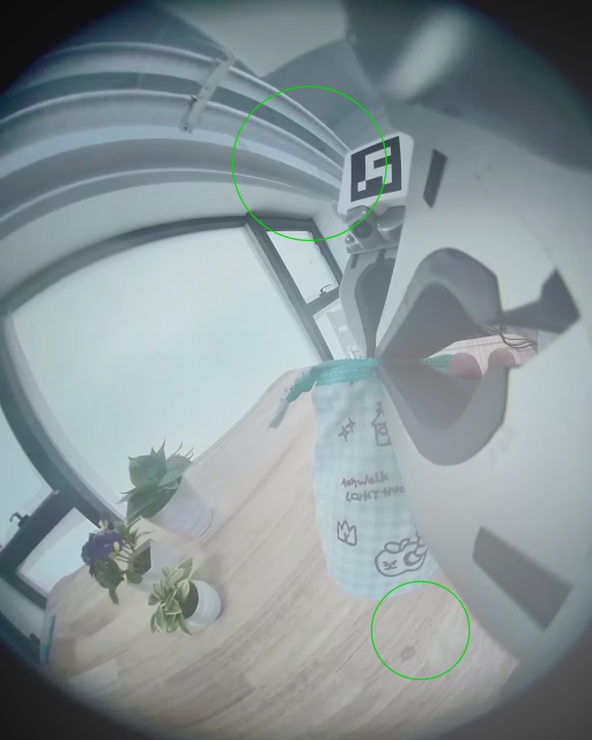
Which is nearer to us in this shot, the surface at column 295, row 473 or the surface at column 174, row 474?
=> the surface at column 174, row 474
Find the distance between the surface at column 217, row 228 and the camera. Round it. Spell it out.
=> ninety-five centimetres
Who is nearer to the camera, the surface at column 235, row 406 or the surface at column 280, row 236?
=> the surface at column 235, row 406
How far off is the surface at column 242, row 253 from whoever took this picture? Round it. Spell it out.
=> one hundred eight centimetres
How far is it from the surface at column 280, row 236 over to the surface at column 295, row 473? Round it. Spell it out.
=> one hundred sixty-six centimetres
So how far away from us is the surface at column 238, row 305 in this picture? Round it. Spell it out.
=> one hundred three centimetres
